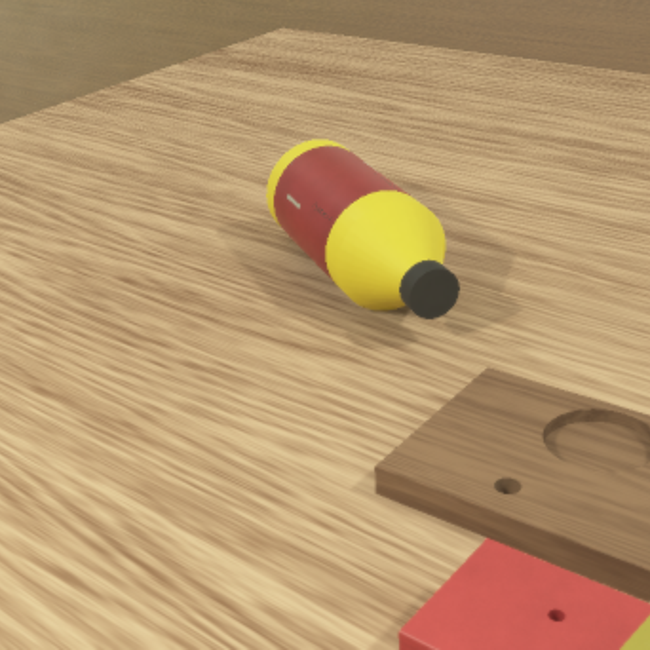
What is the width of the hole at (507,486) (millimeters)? 12 millimetres.
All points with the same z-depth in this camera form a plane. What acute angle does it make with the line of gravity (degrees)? 28°.
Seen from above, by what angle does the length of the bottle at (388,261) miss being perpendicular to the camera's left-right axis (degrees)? 20°.
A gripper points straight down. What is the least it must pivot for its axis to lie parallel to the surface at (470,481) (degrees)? 90°.
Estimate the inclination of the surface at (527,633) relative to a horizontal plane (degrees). 0°.
